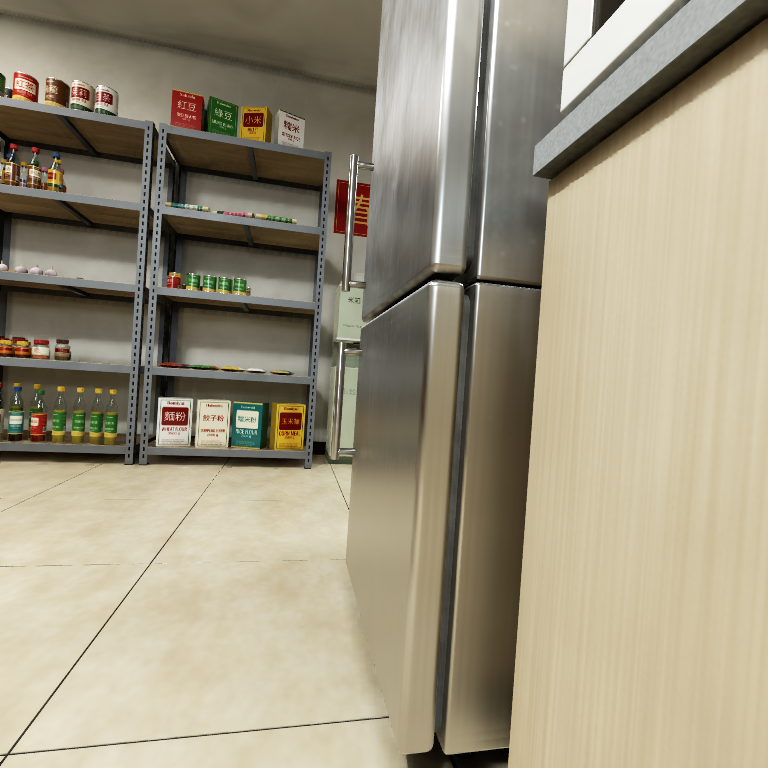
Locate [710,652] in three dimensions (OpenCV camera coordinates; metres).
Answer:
(0.213, 0.175, 0.283)

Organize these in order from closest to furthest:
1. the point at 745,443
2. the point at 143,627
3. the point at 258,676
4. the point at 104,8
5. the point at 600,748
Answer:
the point at 745,443, the point at 600,748, the point at 258,676, the point at 143,627, the point at 104,8

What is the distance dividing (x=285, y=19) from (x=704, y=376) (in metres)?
3.028

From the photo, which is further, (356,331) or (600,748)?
(356,331)

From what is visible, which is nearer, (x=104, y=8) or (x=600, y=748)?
(x=600, y=748)

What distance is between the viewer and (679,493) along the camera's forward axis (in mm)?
313

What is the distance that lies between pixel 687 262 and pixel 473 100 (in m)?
0.396

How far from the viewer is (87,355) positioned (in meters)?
2.638

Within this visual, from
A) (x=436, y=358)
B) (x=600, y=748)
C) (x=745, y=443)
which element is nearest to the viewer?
(x=745, y=443)

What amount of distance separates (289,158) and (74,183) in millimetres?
1309

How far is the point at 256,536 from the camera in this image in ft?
4.635

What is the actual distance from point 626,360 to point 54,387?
312.5 centimetres

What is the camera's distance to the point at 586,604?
0.400 metres

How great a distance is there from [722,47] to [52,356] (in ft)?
10.483

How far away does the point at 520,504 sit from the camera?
0.600m

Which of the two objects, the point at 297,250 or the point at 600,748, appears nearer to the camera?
the point at 600,748

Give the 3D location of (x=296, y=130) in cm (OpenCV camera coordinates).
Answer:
(-49.6, -143.7, 246.2)

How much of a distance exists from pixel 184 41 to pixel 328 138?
0.981m

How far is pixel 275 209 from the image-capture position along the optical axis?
2.843 m

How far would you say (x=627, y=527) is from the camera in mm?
358

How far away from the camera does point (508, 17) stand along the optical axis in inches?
22.79

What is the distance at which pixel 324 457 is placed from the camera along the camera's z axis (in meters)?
2.850

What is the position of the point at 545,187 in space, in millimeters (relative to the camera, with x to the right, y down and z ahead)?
(222, -270, 596)
